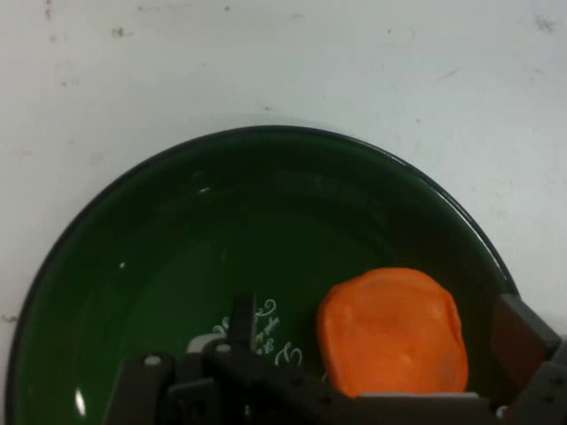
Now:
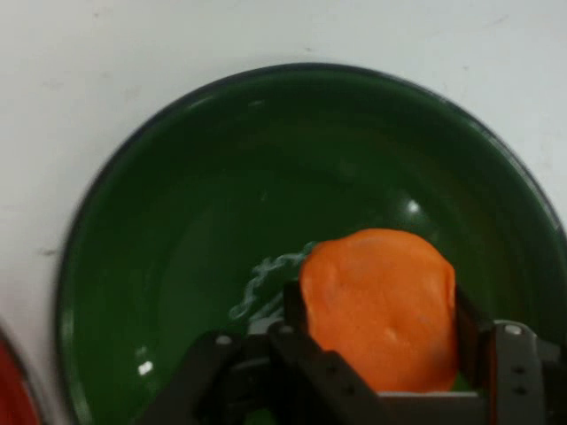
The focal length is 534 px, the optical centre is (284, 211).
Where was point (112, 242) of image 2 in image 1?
[72, 309]
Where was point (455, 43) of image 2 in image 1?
[407, 98]
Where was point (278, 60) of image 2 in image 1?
[237, 120]
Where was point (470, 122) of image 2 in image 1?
[420, 177]
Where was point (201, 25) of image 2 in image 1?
[162, 89]
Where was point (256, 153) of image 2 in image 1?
[215, 213]
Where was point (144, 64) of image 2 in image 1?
[108, 129]
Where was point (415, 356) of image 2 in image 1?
out of view
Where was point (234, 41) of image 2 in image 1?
[194, 103]
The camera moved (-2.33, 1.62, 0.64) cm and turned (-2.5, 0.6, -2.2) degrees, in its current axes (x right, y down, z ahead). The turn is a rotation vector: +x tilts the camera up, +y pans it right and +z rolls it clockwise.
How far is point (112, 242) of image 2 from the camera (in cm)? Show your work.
Match in image 1: (72, 309)
Lens distortion: small
Corrected for the turn = (72, 309) rotated by (2.5, -0.6, 2.2) degrees = (64, 277)
Disparity in x = 64 − 112 = -48 px
Pixels from centre = 64 − 284 = -220 px
Depth = (focal length × move right − pixels from centre × move ahead) ÷ disparity = (534 × (-2.33) − (-220) × 0.64) ÷ (-48) = (-1244.22 − (-140.8)) ÷ (-48) = -1103.42 ÷ (-48) = 23.0 cm
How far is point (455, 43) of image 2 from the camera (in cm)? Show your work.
Match in image 1: (407, 98)
Lens distortion: small
Corrected for the turn = (407, 98) rotated by (2.5, -0.6, 2.2) degrees = (407, 78)
Disparity in x = 407 − 455 = -48 px
Pixels from centre = 407 − 284 = 123 px
Depth = (focal length × move right − pixels from centre × move ahead) ÷ disparity = (534 × (-2.33) − 123 × 0.64) ÷ (-48) = (-1244.22 − 78.72) ÷ (-48) = -1322.94 ÷ (-48) = 27.6 cm
